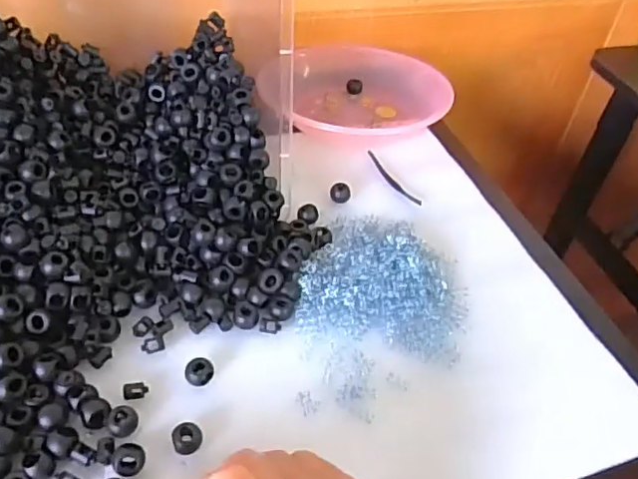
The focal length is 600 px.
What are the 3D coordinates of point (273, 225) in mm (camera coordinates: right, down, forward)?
(-35, -11, 455)

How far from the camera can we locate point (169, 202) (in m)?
0.448

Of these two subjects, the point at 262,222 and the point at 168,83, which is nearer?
the point at 262,222

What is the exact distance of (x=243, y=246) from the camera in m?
0.424

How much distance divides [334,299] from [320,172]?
5.99 inches

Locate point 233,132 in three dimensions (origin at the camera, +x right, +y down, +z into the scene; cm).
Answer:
(-6.7, -8.4, 46.3)

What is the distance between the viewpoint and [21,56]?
46.1 cm

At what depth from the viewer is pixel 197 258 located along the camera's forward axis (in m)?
0.430

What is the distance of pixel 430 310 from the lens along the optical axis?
42.5 centimetres

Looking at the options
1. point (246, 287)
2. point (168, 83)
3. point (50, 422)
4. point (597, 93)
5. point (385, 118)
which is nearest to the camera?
point (50, 422)

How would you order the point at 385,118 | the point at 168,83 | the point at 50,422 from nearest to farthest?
the point at 50,422 → the point at 168,83 → the point at 385,118

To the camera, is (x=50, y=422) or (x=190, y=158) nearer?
(x=50, y=422)

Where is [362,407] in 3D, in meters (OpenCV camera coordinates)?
(0.027, 0.105, 0.373)

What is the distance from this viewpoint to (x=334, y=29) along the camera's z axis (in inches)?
25.60

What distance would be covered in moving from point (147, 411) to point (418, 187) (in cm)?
29.7

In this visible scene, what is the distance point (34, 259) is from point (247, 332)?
5.87 inches

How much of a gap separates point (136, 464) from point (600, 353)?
304mm

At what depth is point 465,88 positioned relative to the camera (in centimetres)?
77.2

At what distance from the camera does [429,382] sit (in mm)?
392

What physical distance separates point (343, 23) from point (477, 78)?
216 mm

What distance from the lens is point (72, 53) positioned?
1.598 feet

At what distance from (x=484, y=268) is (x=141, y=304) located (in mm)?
255

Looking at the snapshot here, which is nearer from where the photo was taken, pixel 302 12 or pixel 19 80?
pixel 19 80
